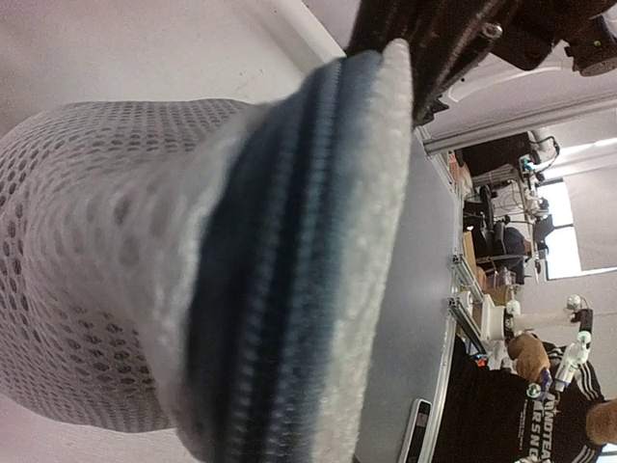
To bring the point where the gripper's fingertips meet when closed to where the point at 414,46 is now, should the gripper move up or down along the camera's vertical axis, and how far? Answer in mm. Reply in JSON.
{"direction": "up", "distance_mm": 90}

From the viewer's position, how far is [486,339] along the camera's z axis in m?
0.869

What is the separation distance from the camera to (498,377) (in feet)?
2.779

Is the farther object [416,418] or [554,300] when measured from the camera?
[554,300]

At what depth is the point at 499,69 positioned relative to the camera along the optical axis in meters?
0.336

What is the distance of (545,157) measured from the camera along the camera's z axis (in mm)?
1651

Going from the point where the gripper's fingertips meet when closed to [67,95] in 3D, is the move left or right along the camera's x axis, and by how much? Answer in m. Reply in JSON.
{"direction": "left", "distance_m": 0.190}

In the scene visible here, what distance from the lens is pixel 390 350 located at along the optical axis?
1.619ft

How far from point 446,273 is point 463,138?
1.057 ft

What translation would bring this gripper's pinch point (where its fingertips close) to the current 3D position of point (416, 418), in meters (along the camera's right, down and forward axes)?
(0.034, 0.001, -0.015)

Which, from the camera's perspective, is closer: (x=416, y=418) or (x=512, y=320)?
(x=416, y=418)

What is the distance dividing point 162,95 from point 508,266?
129.38 inches

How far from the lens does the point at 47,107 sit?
0.642ft

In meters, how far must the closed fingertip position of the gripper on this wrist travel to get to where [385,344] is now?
0.432

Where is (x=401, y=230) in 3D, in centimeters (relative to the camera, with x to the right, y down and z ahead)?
(18.2, 0.6, 57.5)

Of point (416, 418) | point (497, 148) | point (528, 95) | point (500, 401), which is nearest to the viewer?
point (416, 418)

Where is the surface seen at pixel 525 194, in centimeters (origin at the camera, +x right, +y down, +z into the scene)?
(201.5, -28.9, 246.2)

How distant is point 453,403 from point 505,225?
2.733 metres

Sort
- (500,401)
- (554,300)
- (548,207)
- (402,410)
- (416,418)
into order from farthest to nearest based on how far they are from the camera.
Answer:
(554,300)
(548,207)
(500,401)
(402,410)
(416,418)

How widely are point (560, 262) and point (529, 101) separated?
437.8cm

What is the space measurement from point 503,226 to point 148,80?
339.1 centimetres

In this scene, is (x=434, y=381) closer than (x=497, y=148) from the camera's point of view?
Yes

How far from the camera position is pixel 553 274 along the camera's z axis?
3591mm

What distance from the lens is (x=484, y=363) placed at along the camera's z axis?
0.934 m

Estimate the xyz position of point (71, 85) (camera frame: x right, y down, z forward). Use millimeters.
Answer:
(-191, -118, 212)

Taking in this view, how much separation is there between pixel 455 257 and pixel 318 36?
0.622m

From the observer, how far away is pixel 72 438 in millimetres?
170
